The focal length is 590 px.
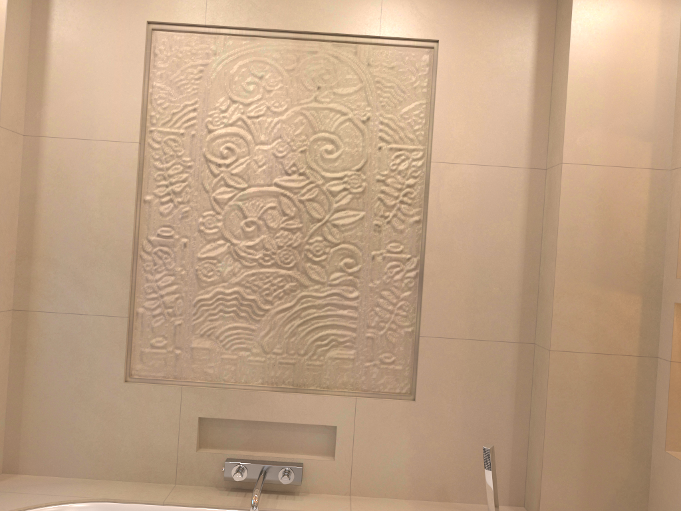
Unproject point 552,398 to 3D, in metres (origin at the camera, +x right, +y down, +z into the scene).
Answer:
(0.72, 0.49, 2.01)

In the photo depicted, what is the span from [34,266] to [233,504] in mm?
1116

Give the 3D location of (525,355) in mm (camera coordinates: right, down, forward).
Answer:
(676, 367, 2160)

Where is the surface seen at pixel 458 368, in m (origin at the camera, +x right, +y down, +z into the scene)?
(0.43, 0.41, 2.16)

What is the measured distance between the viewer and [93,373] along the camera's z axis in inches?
85.0

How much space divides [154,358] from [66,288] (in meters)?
0.41

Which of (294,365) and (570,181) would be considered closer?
(570,181)

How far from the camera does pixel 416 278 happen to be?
219 centimetres

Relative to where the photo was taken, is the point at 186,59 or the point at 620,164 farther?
the point at 186,59

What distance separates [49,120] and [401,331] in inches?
59.2

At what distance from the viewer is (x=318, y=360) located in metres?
2.19

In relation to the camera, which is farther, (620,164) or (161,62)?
(161,62)

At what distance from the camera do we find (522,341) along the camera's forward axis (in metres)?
2.16

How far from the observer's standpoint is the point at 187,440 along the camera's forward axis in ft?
7.08

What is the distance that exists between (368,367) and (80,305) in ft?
3.55

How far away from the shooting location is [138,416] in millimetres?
2159

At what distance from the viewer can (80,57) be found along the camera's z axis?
7.07 feet

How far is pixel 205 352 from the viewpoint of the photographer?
7.17 ft

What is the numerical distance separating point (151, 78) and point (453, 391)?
1600 millimetres

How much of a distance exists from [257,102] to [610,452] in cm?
175

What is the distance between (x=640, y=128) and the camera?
2.01 m
